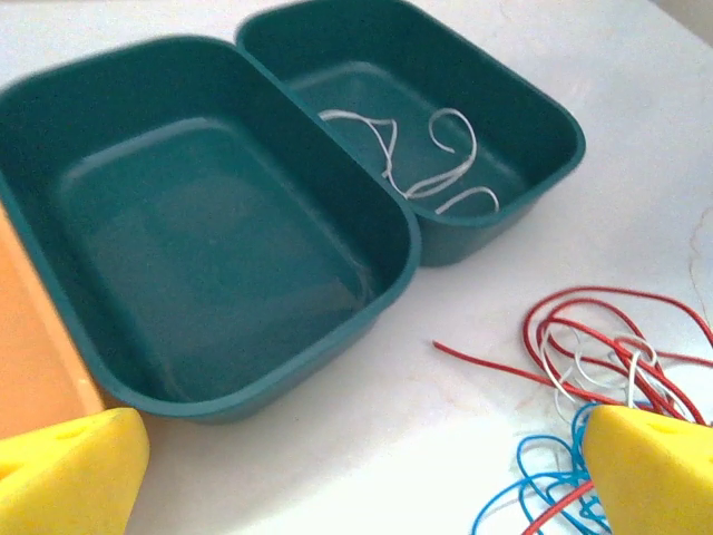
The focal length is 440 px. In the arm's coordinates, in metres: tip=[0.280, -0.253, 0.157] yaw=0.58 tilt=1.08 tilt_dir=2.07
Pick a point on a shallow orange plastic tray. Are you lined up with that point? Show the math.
Shallow orange plastic tray: pixel (48, 389)
Spot straight below the gripper: (318, 513)
Gap right in the picture ≈ -0.139 m
Gap up in the picture ≈ 0.052 m
Picture right, in the arm's axes = (cos(yaw), sin(yaw)) = (cos(0.58), sin(0.58)) = (0.836, 0.548)
Picture up, in the arm's axes = (-sin(yaw), cos(yaw)) = (-0.548, 0.836)
Move = gap right × picture right + gap up × picture up = -0.139 × (0.836, 0.548) + 0.052 × (-0.548, 0.836) = (-0.145, -0.033) m
New position = tip + move = (0.280, -0.253) + (-0.145, -0.033) = (0.135, -0.286) m
Distance to move = √((-0.145)² + (-0.033)²) = 0.149 m
Lined up (within 0.02 m)? 0.149 ≥ 0.02, so no
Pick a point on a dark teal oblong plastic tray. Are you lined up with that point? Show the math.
Dark teal oblong plastic tray: pixel (214, 247)
Spot straight below the gripper: (318, 513)
Gap right in the picture ≈ -0.073 m
Gap up in the picture ≈ 0.147 m
Picture right, in the arm's axes = (cos(yaw), sin(yaw)) = (cos(0.58), sin(0.58)) = (0.836, 0.548)
Picture up, in the arm's axes = (-sin(yaw), cos(yaw)) = (-0.548, 0.836)
Move = gap right × picture right + gap up × picture up = -0.073 × (0.836, 0.548) + 0.147 × (-0.548, 0.836) = (-0.142, 0.083) m
New position = tip + move = (0.280, -0.253) + (-0.142, 0.083) = (0.138, -0.170) m
Distance to move = √((-0.142)² + 0.083²) = 0.164 m
Lined up (within 0.02 m)? 0.164 ≥ 0.02, so no
